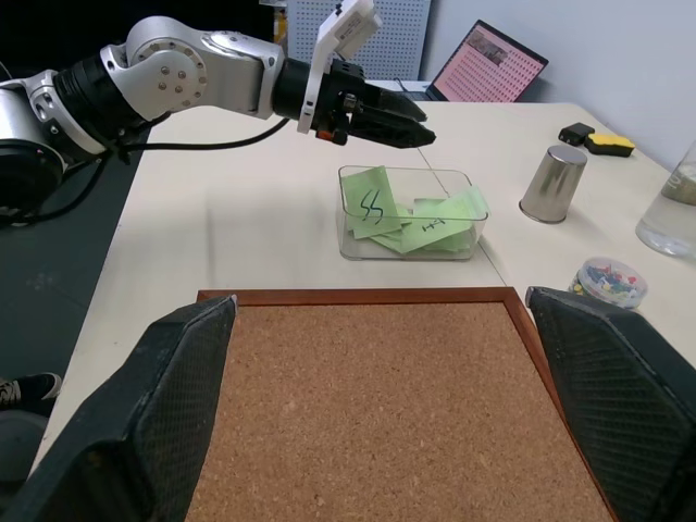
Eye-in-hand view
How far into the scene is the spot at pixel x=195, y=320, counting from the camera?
0.079 meters
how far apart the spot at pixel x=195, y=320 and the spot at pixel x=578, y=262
0.488 meters
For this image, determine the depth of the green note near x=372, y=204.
0.452 meters
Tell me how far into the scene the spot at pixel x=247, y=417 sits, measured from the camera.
0.301 meters
